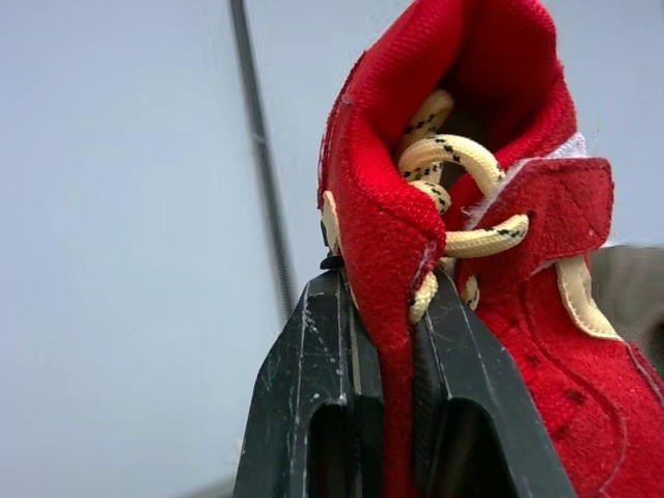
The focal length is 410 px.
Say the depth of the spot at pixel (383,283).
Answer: about 67 mm
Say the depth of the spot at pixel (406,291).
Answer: about 67 mm
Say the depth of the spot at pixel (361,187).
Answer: about 71 mm
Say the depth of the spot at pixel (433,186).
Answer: about 87 mm
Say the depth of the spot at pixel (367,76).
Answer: about 79 mm
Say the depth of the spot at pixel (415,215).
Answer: about 66 mm
